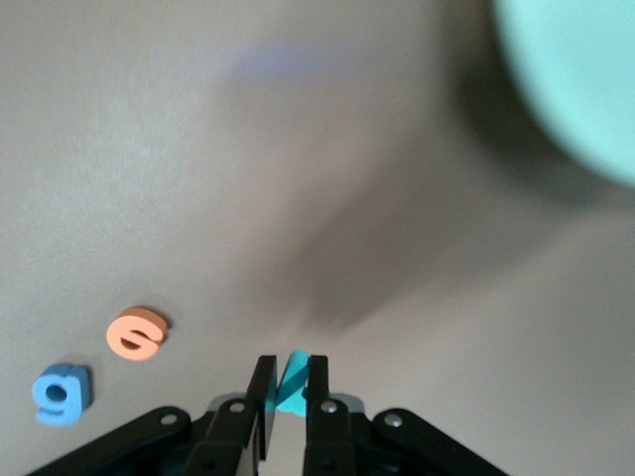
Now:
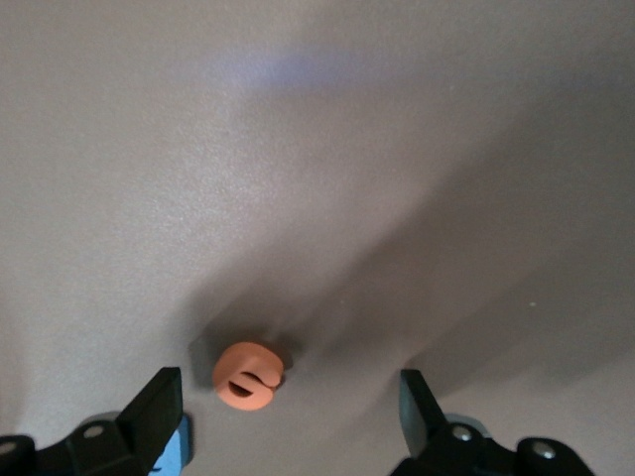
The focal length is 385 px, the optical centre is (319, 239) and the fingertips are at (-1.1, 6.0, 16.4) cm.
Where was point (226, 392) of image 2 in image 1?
[119, 346]
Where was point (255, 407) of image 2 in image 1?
[143, 357]
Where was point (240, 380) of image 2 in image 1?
[130, 337]
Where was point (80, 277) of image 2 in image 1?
out of view
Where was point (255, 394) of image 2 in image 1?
[143, 347]
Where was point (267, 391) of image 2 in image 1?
[153, 344]
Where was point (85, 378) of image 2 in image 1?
out of view
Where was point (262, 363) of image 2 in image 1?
[148, 323]
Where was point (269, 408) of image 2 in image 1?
[155, 358]
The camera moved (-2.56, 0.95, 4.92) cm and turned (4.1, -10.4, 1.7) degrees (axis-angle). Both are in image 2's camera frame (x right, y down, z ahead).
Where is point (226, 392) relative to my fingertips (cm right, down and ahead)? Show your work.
Same point in image 1: (119, 346)
Lens distortion: small, but the parallax is too slight for a reliable depth
Depth by eye ≈ 14.8 cm
Right of the camera = (x - centre x) · depth / focal length = (226 - 319) · 14.8 / 385 = -3.6 cm
Down from the camera = (y - centre y) · depth / focal length = (392 - 239) · 14.8 / 385 = 5.9 cm
Offset = (right, down, depth) - fingertips = (-3.6, 5.9, 14.8) - (-1.1, 6.0, 16.4) = (-2.5, -0.1, -1.6) cm
Would closing now pinch that exact spot? maybe
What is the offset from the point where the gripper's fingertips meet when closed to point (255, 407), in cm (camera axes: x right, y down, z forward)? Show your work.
Same point in image 1: (143, 357)
Lens distortion: small
Corrected for the turn = (143, 357) rotated by (-4.1, 10.4, -1.7) degrees = (222, 383)
Shift in x = 222 - 255 = -33 px
Pixels from centre = 222 - 319 = -97 px
Depth = (focal length · move right - pixels from centre · move ahead) / shift = (385 · (-2.56) - (-97) · 4.92) / (-33) = (-985.6 - (-477.24)) / (-33) = -508.36 / (-33) = 15.4 cm
Right of the camera = (x - centre x) · depth / focal length = (255 - 319) · 15.4 / 385 = -2.6 cm
Down from the camera = (y - centre y) · depth / focal length = (407 - 239) · 15.4 / 385 = 6.7 cm
Offset = (right, down, depth) - fingertips = (-2.6, 6.7, 15.4) - (-1.1, 6.0, 16.4) = (-1.5, 0.7, -1.0) cm
Would closing now pinch that exact spot? yes
